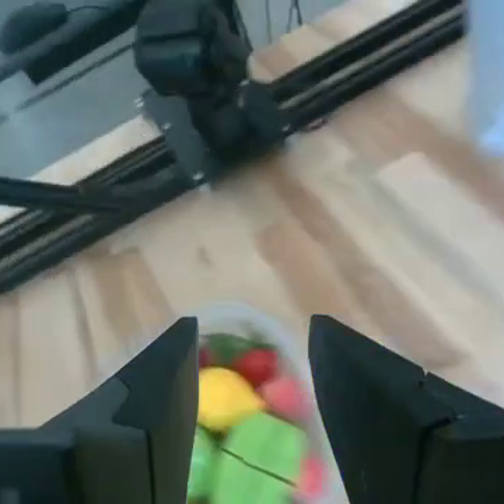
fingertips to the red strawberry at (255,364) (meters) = 0.21
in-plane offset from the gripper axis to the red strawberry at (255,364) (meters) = right 0.02 and down 0.13
